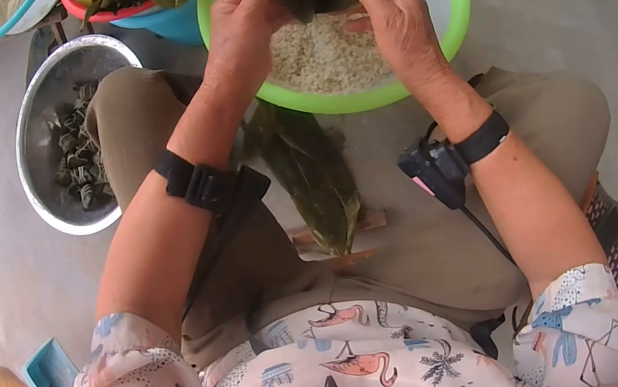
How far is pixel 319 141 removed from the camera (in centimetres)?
76.8

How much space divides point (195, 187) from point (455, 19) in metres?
0.379

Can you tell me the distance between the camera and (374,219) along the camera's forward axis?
2.526ft

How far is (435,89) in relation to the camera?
258 millimetres

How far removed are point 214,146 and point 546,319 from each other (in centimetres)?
30.7

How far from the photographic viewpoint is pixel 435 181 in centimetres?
29.0

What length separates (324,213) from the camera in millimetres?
796

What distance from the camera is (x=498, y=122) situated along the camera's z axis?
0.823 ft

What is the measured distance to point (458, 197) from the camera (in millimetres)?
291

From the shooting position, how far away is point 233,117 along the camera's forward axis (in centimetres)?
29.1

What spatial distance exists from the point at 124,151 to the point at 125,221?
79mm

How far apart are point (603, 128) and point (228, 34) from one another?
0.377 meters

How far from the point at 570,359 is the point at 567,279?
0.075 m

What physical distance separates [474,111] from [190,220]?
25.3 centimetres

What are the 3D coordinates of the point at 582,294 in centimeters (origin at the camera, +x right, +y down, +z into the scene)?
(22.4, 8.4, 21.0)

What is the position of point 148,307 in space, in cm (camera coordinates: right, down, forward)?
(-13.7, 9.5, 25.8)

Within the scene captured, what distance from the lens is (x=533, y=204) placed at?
0.243 metres

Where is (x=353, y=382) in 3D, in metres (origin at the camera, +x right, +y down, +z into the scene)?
(0.030, 0.135, 0.219)
